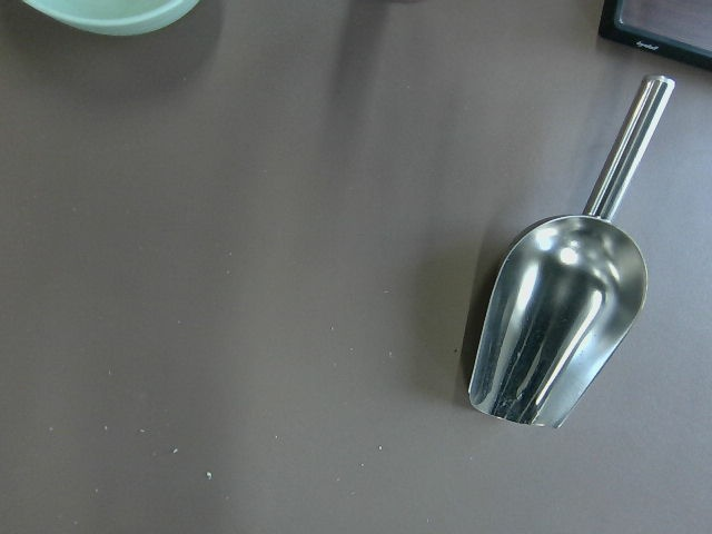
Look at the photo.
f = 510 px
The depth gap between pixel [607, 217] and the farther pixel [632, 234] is 52 millimetres.
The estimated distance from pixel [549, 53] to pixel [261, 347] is 284 millimetres.
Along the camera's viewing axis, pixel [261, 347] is 339 millimetres out.
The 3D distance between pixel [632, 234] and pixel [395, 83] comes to 202 millimetres.
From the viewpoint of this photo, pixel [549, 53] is 362 millimetres away.
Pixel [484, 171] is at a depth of 357 millimetres.
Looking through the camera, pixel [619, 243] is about 322 millimetres away.
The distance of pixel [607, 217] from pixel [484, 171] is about 85 millimetres.
